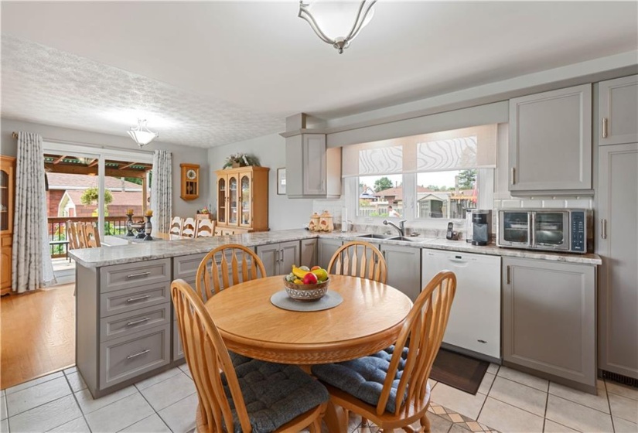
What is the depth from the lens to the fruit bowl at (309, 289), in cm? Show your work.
Edge pixels: (284, 288), (327, 290)
Physical span across the line of sight: about 21.7 cm
Span in the image = sqrt((327 - 284)^2 + (290 - 288)^2) = 43 px
Focal length: about 300 px
Distance from the camera = focal length * physical span / span in the image = 300 * 21.7 / 43 = 151.4 cm
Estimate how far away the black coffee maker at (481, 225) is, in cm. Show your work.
Edge pixels: (481, 209), (481, 245)
Physical span across the line of sight: about 31.1 cm
Span in the image = 245 - 209 = 36 px
Distance from the camera = focal length * physical span / span in the image = 300 * 31.1 / 36 = 259.2 cm
